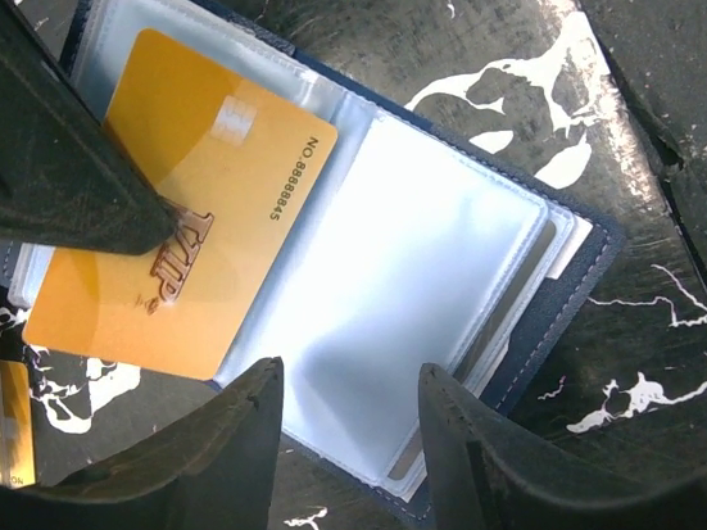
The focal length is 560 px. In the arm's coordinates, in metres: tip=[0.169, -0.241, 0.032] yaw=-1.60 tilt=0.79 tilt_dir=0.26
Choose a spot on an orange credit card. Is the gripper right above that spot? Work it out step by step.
Orange credit card: pixel (195, 213)
Spot straight below the gripper: (350, 372)
Gap right in the image: about -0.036 m
Gap up in the image: about 0.042 m
Image right, in the arm's axes = (cos(yaw), sin(yaw)) = (cos(-1.60), sin(-1.60)) = (-0.029, -1.000)
Image up, in the arm's axes = (-sin(yaw), cos(yaw)) = (1.000, -0.029)
Move = gap right * image right + gap up * image up = -0.036 * (-0.029, -1.000) + 0.042 * (1.000, -0.029) = (0.043, 0.035) m
New position = tip + move = (0.169, -0.241) + (0.043, 0.035) = (0.212, -0.206) m
Distance to move = sqrt(0.043^2 + 0.035^2) = 0.055 m
Lined up (within 0.02 m)? 0.055 >= 0.02, so no
